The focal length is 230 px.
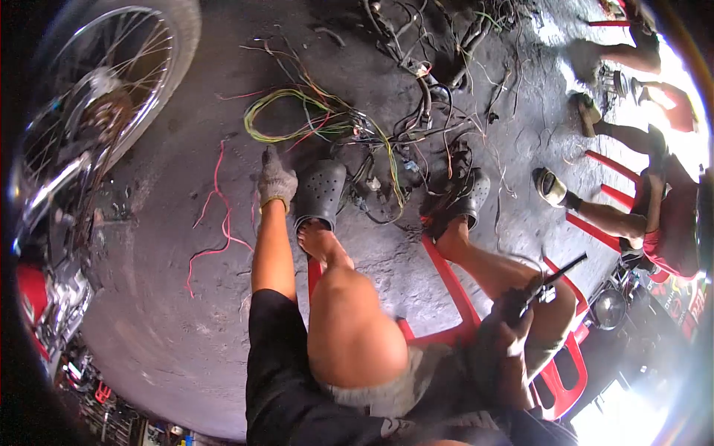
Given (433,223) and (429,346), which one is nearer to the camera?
(429,346)

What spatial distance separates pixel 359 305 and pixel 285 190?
314 mm

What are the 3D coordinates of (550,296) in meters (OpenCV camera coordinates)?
(0.273, 0.104, 0.238)

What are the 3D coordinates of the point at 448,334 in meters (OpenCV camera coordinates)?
(0.169, 0.217, 0.395)

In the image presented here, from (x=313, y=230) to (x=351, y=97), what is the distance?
0.368 m

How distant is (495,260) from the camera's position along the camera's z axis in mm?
476

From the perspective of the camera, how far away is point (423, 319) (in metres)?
0.946

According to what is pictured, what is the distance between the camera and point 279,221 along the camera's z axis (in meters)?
0.408

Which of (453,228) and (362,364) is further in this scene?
(453,228)

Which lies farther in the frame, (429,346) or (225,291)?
(225,291)

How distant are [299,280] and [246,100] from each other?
0.575 meters

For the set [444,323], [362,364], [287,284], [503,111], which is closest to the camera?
[362,364]

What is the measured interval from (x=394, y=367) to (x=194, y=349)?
1350 mm

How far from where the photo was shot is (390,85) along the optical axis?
1.736ft

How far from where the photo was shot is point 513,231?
2.682 ft

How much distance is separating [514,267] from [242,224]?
2.396 feet

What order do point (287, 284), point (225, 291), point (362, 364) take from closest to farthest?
point (362, 364) < point (287, 284) < point (225, 291)

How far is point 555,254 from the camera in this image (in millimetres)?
976

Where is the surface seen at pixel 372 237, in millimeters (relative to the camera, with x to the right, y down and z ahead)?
(30, 37, 713)

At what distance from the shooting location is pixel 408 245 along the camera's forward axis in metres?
0.749

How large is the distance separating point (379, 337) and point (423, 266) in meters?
0.638

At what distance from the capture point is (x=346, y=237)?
71.1 cm

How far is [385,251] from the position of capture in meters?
0.746
